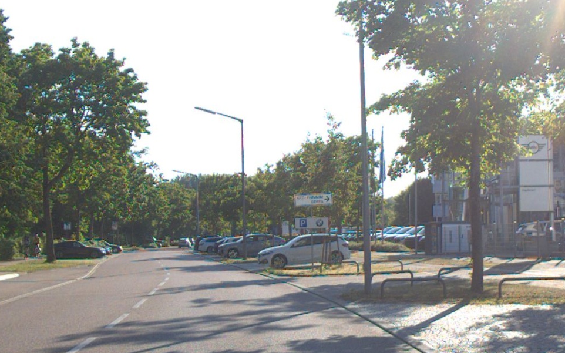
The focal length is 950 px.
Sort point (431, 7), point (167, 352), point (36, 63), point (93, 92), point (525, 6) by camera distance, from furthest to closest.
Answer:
point (93, 92)
point (36, 63)
point (431, 7)
point (525, 6)
point (167, 352)

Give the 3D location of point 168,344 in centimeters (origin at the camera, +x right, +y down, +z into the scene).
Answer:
(-159, 224, 1322)

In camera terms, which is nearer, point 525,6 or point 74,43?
point 525,6

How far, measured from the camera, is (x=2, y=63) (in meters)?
48.7

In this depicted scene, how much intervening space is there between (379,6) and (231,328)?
27.3 ft

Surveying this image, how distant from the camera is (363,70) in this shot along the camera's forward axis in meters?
23.4

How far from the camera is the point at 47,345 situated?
13.7 m

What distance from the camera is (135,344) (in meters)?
13.3

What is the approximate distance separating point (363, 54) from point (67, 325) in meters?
10.3

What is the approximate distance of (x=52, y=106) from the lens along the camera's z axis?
5551 cm

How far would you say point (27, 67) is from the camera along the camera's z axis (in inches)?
2003

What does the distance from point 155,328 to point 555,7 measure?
33.8 ft

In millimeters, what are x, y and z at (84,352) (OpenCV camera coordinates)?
(-2620, 2213, 12523)

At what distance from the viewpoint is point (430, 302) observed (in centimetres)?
1995

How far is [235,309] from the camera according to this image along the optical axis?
19.6 metres

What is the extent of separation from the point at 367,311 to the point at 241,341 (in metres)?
5.94

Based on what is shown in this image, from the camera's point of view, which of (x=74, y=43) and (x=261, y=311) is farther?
(x=74, y=43)

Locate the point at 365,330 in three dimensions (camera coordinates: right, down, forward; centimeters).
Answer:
(133, 236, 1510)

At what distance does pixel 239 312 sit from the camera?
18.9 m

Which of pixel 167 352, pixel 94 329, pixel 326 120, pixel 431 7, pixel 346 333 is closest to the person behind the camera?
pixel 167 352

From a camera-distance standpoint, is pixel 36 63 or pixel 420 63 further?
pixel 36 63

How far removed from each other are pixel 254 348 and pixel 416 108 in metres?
10.0

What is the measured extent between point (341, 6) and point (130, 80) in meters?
39.6
